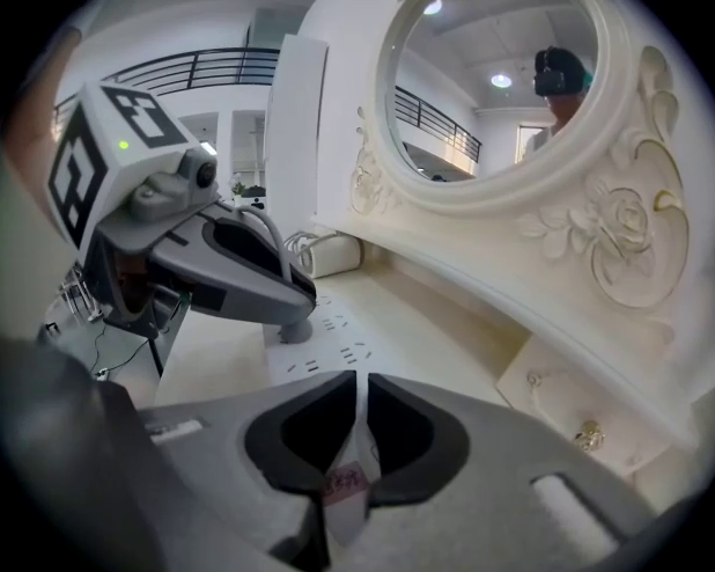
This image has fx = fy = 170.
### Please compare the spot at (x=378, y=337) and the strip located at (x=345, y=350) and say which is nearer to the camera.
strip located at (x=345, y=350)

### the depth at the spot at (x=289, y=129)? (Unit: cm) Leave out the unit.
68.6

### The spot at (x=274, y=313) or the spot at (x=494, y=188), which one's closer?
spot at (x=274, y=313)

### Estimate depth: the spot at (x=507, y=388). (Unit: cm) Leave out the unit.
11.4

